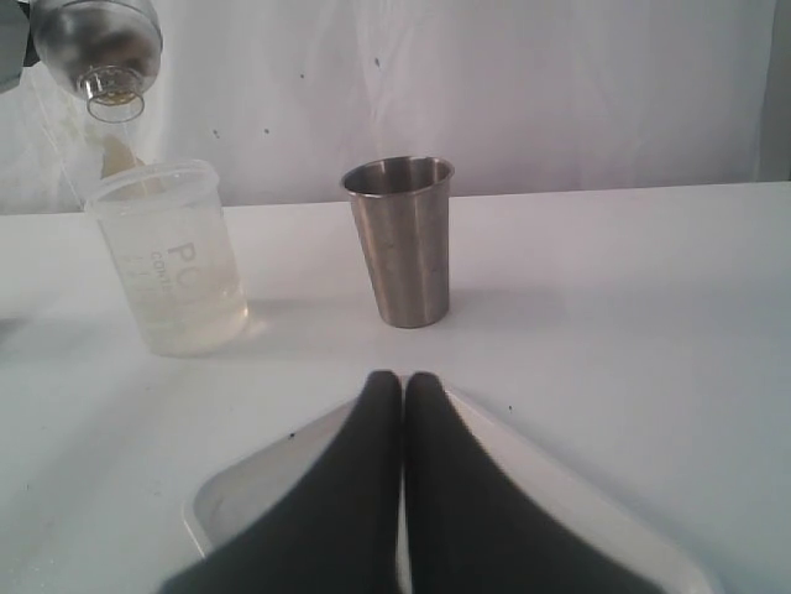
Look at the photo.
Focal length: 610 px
What's the minimum gripper opening that fits around the steel tumbler (metres)? roughly 0.069 meters
depth of the frosted cup
(in metres) roughly 0.470 meters
What's the biggest dimension of the steel tumbler (metres)? roughly 0.139 meters
